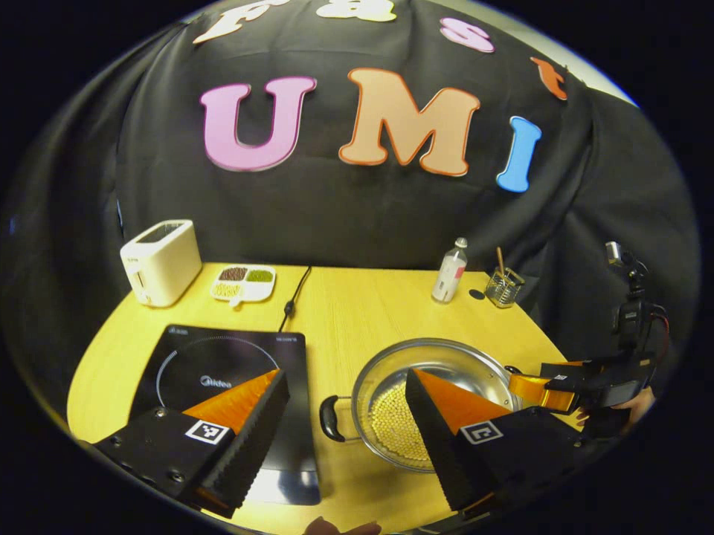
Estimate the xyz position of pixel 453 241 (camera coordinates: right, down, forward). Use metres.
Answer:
(0.292, -0.091, 0.673)

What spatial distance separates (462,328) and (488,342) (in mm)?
78

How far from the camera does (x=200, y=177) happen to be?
46.5 centimetres

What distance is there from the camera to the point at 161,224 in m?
0.459

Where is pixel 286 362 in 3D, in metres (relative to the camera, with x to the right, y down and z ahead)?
(-0.105, 0.163, 0.320)

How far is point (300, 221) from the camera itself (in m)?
0.579

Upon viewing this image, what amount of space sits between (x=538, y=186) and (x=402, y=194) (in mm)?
504

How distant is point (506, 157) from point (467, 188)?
0.586ft

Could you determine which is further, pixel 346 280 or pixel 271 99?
pixel 346 280

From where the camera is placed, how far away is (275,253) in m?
0.626

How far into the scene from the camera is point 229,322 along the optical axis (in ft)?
1.404

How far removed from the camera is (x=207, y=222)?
1.774 ft

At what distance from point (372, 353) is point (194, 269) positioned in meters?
0.499

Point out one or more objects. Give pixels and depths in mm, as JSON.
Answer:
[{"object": "tabletop", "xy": [362, 312], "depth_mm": 525}, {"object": "induction cooktop", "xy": [221, 379], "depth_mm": 261}]

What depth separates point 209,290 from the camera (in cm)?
50.3

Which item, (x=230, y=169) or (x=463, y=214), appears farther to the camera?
(x=463, y=214)

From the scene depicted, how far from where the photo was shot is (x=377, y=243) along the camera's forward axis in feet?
2.128

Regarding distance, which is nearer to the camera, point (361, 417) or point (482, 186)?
point (361, 417)
